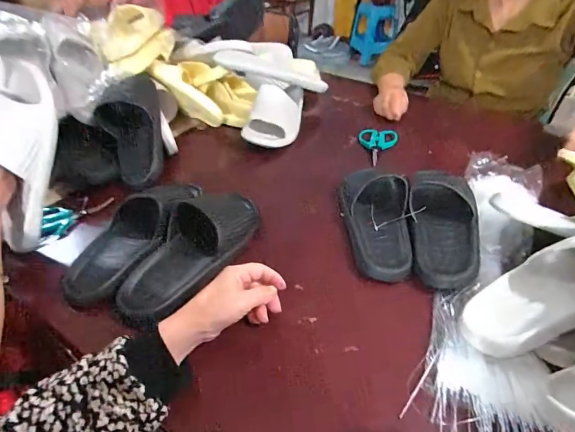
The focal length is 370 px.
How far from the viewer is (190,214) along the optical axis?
1.845 ft

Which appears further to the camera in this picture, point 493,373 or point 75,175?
point 75,175

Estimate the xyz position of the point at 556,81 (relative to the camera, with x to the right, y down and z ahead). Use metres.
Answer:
(0.719, -0.360, 0.983)

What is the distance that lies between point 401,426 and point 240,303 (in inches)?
9.07

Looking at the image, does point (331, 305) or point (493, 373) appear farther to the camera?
point (331, 305)

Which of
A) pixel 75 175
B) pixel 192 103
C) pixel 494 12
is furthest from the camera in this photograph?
pixel 494 12

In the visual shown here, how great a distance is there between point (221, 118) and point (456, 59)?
2.365ft

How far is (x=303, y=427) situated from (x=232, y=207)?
0.327m

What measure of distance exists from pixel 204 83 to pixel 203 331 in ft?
2.221

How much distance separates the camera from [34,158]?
1.644 feet

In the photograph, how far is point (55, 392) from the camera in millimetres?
360

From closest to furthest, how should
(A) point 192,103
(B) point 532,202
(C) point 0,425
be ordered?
(C) point 0,425
(B) point 532,202
(A) point 192,103

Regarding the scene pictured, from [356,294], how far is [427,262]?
0.369 feet

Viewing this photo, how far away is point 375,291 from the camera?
1.699 feet

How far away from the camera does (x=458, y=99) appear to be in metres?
1.125

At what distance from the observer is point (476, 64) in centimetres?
103.4

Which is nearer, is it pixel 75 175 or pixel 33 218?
pixel 33 218

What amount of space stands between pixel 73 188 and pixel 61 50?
0.898ft

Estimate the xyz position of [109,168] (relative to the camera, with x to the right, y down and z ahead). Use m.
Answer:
(-0.338, -0.090, 0.700)

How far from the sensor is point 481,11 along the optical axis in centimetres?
94.4

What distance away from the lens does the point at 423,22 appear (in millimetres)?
1050

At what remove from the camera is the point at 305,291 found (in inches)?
20.69

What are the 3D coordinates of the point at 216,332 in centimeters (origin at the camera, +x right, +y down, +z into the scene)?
(-8.1, 13.3, 42.3)
